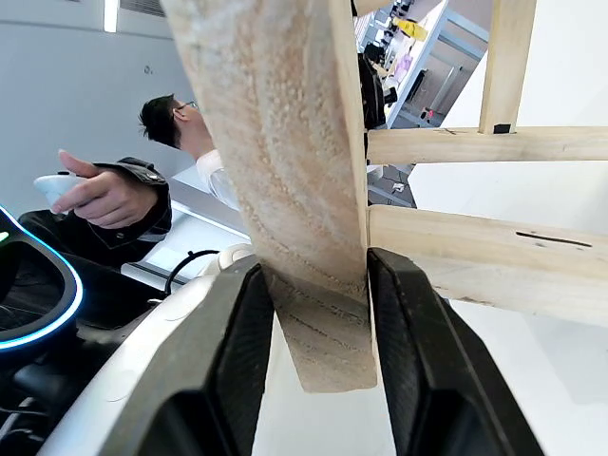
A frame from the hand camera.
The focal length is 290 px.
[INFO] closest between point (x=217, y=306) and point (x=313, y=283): point (x=217, y=306)
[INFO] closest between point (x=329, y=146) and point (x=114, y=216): point (x=329, y=146)
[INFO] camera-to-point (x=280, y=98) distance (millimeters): 65
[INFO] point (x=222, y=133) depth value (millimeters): 69
